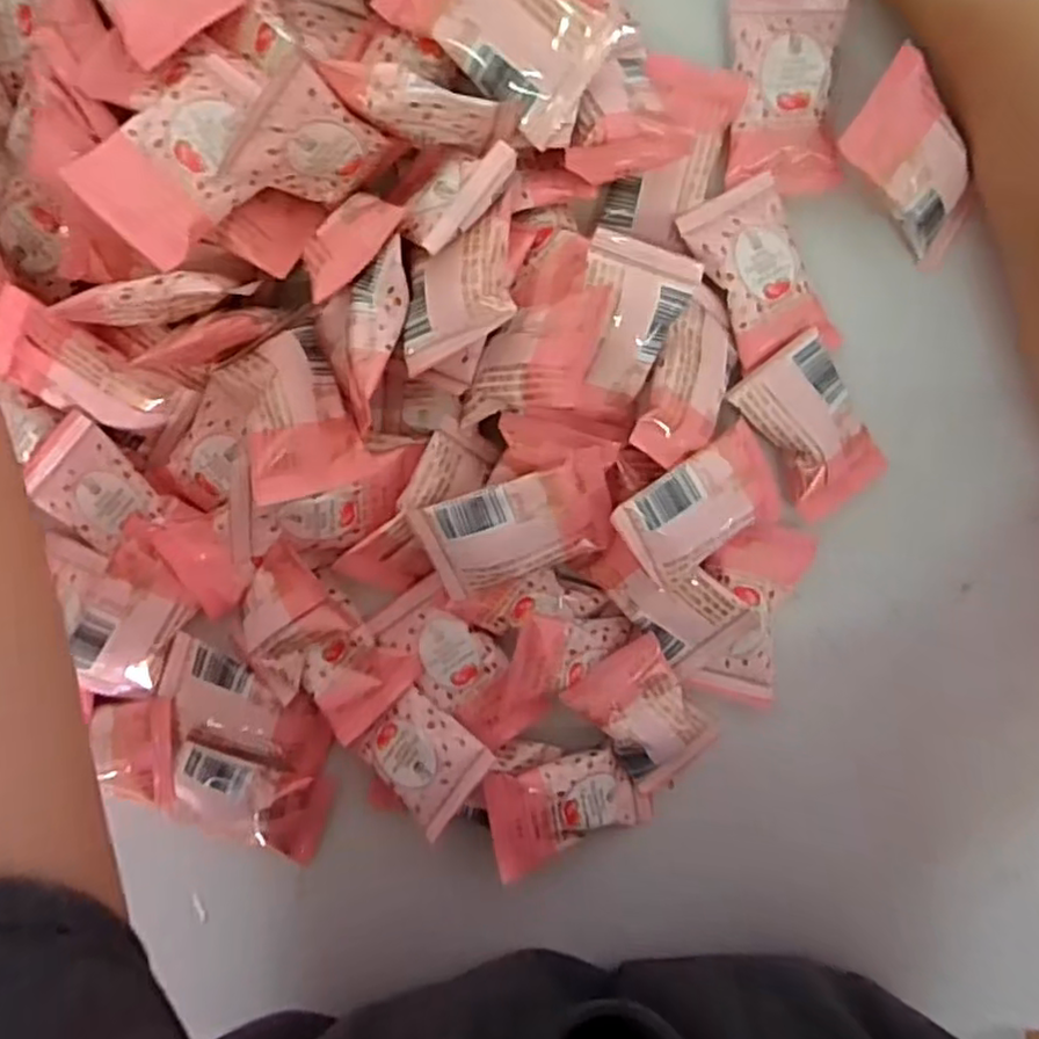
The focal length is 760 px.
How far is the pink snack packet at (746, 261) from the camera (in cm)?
28.1
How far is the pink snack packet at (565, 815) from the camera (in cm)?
29.7
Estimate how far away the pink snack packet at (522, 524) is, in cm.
26.4
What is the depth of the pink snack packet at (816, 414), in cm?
28.9
